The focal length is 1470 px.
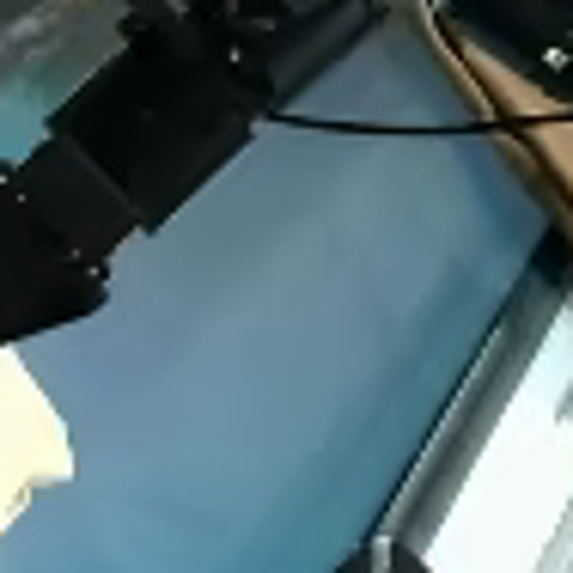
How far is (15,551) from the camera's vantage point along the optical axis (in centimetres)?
57.3

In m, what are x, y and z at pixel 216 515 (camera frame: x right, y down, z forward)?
(-0.032, 0.104, 0.665)

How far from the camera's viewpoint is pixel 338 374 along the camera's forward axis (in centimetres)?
76.4

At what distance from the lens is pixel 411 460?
79.6cm

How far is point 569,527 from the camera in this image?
899 mm

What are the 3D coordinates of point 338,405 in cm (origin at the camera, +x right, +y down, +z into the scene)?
(2.7, 6.2, 75.7)

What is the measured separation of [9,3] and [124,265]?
0.124 meters

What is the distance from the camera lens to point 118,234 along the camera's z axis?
50.1 centimetres

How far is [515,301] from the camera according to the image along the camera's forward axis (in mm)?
925

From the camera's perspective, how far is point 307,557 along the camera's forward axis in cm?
70.5

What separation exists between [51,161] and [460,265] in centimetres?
43.3

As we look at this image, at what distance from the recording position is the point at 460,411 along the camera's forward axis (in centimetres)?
84.4

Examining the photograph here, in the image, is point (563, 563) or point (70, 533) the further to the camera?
point (563, 563)

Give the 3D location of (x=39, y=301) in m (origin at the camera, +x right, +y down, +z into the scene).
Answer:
(-0.084, 0.005, 0.508)

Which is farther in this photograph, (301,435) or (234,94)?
(301,435)

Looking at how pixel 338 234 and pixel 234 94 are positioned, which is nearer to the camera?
pixel 234 94

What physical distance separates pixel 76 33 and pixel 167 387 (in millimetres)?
167

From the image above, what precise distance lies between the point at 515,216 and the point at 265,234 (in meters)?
0.262

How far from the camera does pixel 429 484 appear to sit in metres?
0.800

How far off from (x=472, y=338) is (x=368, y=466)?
14.5 centimetres

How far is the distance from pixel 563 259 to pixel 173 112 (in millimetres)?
544
